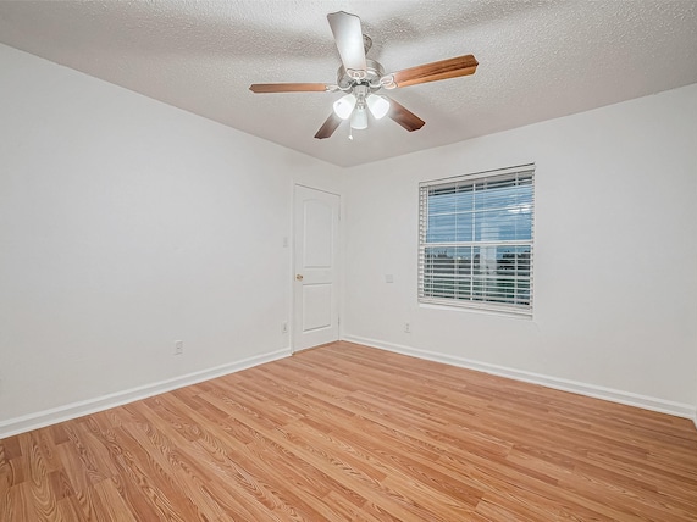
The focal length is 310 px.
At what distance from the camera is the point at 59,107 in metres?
2.29

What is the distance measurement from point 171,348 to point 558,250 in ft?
12.1

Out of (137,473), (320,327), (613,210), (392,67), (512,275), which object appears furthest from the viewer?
(320,327)

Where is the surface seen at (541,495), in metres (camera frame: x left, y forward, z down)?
(-0.97, 1.57, 1.18)

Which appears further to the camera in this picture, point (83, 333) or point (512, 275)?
point (512, 275)

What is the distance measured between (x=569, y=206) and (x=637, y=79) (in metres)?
1.02

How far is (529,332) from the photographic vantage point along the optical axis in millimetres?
3090

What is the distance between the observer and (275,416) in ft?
7.77

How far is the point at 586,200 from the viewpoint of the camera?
9.18ft

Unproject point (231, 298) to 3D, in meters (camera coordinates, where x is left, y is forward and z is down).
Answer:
(1.24, 3.34, 0.39)

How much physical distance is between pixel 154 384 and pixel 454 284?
125 inches

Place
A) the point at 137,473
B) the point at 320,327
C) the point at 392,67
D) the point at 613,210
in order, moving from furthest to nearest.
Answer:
the point at 320,327
the point at 613,210
the point at 392,67
the point at 137,473

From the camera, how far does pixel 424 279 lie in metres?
3.92

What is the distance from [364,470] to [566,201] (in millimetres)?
2832

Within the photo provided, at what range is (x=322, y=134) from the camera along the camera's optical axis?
101 inches

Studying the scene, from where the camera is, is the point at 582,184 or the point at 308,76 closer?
the point at 308,76

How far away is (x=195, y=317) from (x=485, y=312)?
9.77ft

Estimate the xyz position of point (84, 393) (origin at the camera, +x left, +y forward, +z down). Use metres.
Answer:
(2.00, 2.40, 1.00)

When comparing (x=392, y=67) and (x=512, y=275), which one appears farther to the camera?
(x=512, y=275)

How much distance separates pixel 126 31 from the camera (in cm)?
193

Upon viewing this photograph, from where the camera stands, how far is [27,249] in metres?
2.17

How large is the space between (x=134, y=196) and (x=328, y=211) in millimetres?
2343

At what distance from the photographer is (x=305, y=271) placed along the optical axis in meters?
4.14
